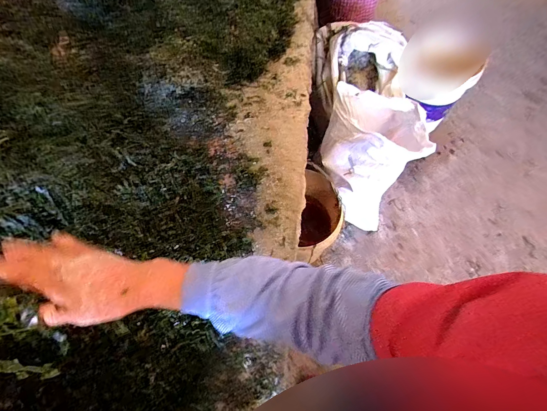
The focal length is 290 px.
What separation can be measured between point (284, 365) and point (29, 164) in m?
0.53

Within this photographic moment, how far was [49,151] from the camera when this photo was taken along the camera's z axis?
497 mm

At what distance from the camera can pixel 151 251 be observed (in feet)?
1.68

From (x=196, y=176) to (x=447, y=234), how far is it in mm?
1305

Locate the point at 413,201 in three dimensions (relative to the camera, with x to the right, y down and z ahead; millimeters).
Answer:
(726, -20, 1513)

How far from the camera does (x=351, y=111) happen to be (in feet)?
3.53

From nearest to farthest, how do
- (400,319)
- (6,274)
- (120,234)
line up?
(400,319)
(6,274)
(120,234)

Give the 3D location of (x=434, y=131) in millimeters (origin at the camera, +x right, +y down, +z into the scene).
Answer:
(992, -455, 1799)

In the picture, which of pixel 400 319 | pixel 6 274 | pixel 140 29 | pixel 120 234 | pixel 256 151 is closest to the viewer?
pixel 400 319

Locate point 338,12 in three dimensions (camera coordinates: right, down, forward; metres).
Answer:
(0.286, -0.853, 1.289)

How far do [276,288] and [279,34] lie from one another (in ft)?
2.46

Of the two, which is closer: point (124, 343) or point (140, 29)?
point (124, 343)

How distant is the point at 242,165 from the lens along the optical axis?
2.127ft

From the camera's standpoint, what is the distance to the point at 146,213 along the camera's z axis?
1.877 ft

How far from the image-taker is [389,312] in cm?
22.8

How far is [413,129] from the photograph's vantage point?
3.224 ft

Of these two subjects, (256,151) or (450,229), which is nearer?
(256,151)

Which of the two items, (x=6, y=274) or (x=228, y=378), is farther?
(x=228, y=378)

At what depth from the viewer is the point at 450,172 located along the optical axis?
1.64 m

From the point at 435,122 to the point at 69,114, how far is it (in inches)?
71.92

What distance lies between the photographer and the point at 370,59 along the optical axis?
1169 millimetres

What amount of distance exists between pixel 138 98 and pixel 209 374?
24.93 inches

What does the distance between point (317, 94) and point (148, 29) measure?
59.3 cm
